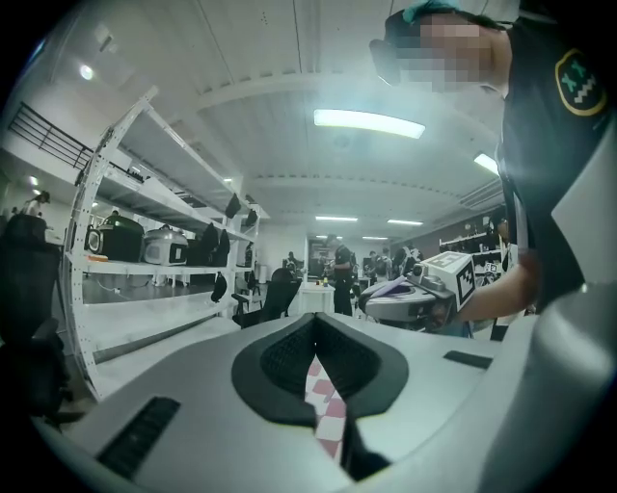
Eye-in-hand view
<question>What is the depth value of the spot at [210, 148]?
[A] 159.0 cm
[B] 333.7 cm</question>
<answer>[A] 159.0 cm</answer>
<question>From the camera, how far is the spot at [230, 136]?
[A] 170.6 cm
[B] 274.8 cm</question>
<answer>[A] 170.6 cm</answer>
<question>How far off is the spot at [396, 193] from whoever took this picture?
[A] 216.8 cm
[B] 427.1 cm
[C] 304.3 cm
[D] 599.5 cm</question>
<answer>[C] 304.3 cm</answer>
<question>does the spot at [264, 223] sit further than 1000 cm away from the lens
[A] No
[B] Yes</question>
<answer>[A] No</answer>
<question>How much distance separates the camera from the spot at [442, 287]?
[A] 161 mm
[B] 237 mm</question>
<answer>[A] 161 mm</answer>
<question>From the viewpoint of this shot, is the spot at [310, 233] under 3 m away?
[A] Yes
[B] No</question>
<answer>[B] No</answer>
